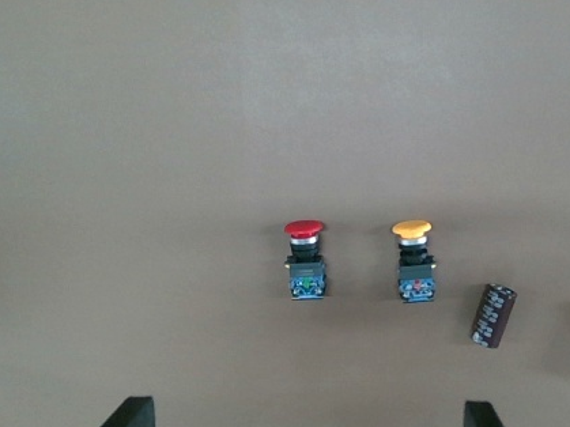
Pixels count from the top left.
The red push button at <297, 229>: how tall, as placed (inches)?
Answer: 1.2 inches
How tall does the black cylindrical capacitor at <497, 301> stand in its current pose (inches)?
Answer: 1.2 inches
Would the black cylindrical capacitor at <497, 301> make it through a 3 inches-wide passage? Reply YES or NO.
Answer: YES
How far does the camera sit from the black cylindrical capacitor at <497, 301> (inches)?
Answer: 21.0 inches
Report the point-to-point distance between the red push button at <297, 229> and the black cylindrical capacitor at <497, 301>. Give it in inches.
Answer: 8.5 inches
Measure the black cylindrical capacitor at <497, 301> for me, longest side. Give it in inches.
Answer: 2.6 inches
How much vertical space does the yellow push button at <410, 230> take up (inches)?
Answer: 1.2 inches
